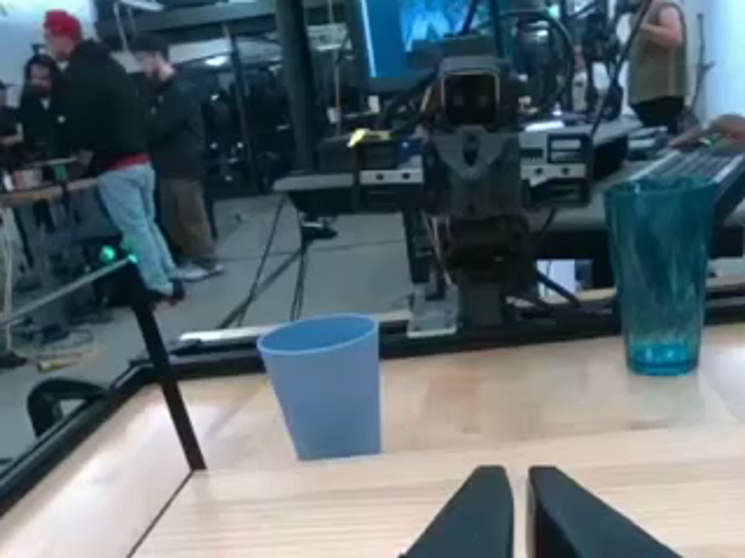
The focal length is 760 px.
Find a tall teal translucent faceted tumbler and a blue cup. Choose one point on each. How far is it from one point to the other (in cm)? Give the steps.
Tall teal translucent faceted tumbler: at (659, 211), depth ≈ 59.1 cm
Blue cup: at (321, 353), depth ≈ 47.1 cm
Difference across the image ≈ 27.0 cm
Depth difference = 59.1 − 47.1 = 12.0 cm
Straight-line distance = √(difference across the image² + depth difference²) = √(27.0² + 12.0²) = 29.5 cm
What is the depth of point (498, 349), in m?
0.76
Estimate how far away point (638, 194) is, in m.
0.59
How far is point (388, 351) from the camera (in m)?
0.77
